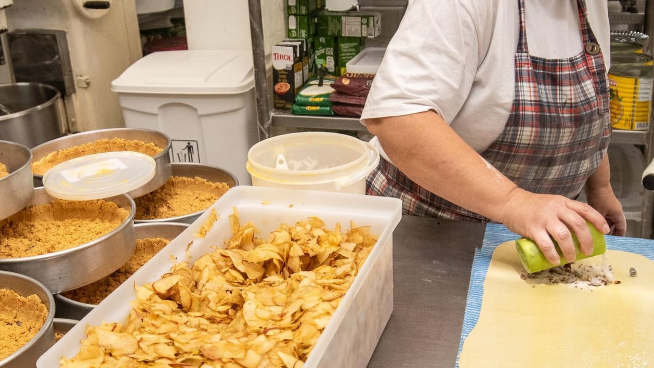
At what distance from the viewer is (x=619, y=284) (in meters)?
1.20

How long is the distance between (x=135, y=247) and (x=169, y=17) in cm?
282

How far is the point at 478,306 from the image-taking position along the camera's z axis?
3.76ft

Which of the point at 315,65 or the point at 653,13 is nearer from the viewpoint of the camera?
the point at 653,13

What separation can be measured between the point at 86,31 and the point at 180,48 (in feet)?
2.51

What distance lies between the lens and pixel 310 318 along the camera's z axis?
858mm

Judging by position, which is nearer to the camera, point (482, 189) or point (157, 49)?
point (482, 189)

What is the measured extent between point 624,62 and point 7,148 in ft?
6.14

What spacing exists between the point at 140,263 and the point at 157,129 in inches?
50.0

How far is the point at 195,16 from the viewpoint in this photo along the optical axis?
2.81 meters

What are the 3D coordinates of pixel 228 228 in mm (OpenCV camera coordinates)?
(-155, 70, 1126)

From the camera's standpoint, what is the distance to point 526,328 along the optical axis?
1.08 meters

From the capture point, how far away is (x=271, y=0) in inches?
105

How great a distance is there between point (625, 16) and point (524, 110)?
1.69 meters

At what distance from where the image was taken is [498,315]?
1121 mm

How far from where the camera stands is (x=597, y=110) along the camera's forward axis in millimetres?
1482

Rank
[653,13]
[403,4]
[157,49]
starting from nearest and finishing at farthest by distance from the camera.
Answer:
[653,13]
[403,4]
[157,49]

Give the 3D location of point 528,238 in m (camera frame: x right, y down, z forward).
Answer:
(0.33, 0.09, 1.19)

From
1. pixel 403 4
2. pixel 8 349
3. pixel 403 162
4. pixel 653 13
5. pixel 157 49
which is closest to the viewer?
pixel 8 349

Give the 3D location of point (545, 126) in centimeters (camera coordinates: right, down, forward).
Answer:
(42, -11, 142)

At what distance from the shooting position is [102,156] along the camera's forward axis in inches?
60.3

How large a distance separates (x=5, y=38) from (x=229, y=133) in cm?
92

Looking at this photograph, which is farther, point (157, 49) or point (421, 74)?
point (157, 49)
